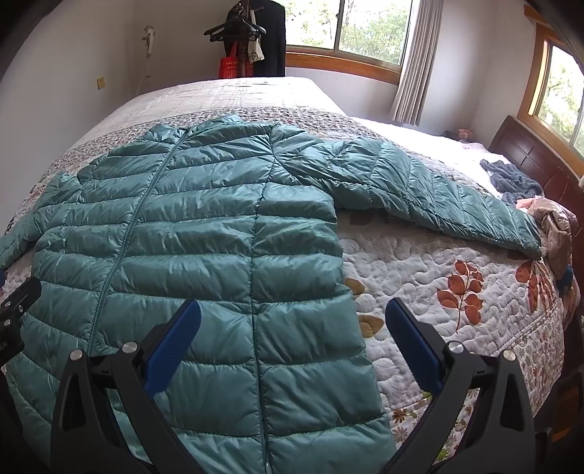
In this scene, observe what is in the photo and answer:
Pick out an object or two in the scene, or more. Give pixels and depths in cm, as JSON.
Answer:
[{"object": "quilted bed", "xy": [438, 255], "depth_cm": 22.5}]

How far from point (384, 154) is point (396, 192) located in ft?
0.26

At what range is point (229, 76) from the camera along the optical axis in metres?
1.26

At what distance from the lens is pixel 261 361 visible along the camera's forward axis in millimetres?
134

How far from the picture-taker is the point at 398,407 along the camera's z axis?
122 mm

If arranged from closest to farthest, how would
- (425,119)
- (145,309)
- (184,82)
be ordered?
(145,309), (184,82), (425,119)

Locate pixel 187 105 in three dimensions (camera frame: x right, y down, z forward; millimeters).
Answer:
(-344, -436, 575)

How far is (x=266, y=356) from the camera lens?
5.37 inches

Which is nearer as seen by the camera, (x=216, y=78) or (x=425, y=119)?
(x=216, y=78)

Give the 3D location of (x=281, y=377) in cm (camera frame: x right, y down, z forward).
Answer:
(-0.7, 9.0, 12.7)

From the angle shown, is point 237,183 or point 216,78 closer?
point 237,183

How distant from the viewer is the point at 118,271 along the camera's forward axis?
0.17 m

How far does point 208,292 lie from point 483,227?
0.34 m

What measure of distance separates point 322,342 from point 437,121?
257.9 cm

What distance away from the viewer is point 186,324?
0.305 feet

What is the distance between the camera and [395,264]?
0.713ft

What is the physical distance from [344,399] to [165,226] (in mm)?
217

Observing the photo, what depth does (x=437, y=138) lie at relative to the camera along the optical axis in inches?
55.58
